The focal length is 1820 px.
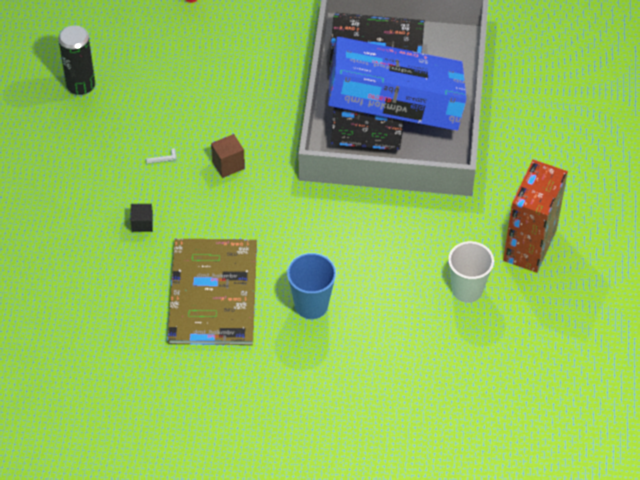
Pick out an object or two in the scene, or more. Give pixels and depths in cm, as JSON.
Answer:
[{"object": "can", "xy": [77, 60], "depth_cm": 317.5}]

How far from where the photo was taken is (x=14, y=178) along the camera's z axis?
3148 millimetres

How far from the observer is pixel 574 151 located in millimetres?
3190

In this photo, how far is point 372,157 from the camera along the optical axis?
308.4cm

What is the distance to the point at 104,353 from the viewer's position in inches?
115.87

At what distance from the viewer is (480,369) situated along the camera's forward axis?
9.613 feet

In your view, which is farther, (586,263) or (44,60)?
(44,60)

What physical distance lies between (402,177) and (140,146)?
46.5 cm

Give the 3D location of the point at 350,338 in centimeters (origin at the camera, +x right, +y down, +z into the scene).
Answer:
(5.0, 16.0, 296.3)

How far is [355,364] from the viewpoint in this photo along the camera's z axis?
9.626ft

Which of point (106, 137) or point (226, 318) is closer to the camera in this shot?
point (226, 318)

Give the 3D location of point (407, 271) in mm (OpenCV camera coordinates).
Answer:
(146, 53, 3040)

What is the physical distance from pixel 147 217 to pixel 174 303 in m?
0.167

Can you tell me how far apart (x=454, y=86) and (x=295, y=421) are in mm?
652

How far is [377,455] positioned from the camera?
111.74 inches

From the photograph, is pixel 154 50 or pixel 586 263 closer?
pixel 586 263

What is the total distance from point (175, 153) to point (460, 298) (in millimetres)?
570

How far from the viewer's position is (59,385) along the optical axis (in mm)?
2908
